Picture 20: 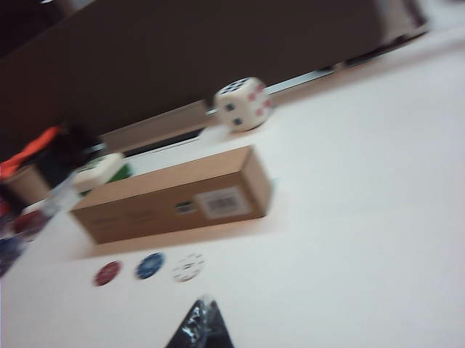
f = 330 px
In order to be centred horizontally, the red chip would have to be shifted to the right.
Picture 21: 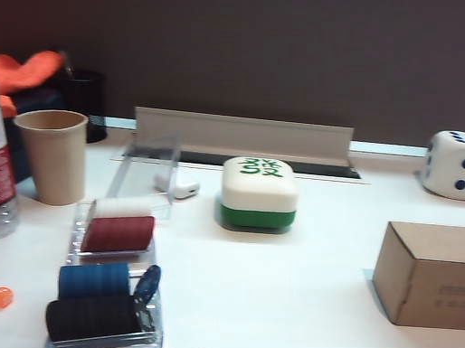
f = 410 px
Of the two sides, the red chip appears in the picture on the left.
